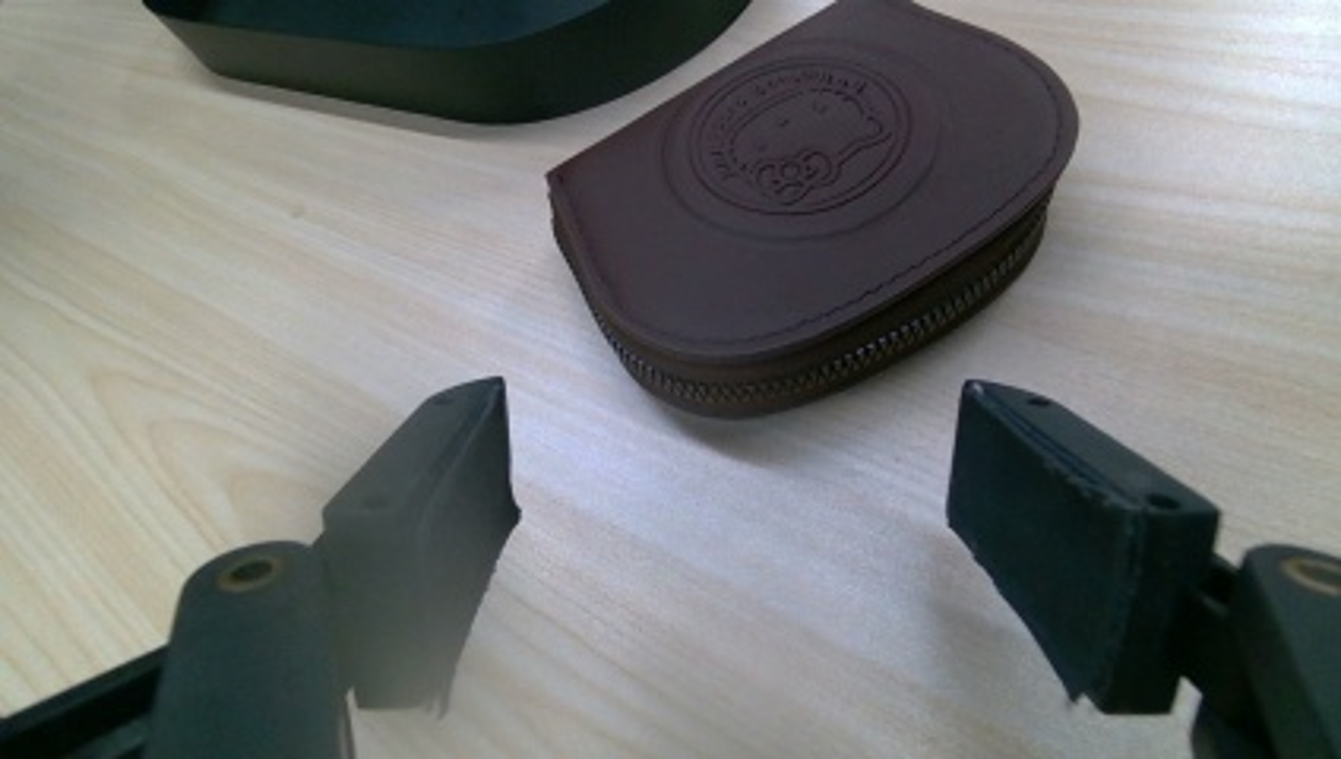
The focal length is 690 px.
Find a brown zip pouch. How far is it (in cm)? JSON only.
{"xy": [798, 219], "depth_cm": 13.8}
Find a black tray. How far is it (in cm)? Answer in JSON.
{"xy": [491, 61], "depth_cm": 20.2}
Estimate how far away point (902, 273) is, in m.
0.13
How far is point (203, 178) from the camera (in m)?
0.26
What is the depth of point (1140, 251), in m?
0.14
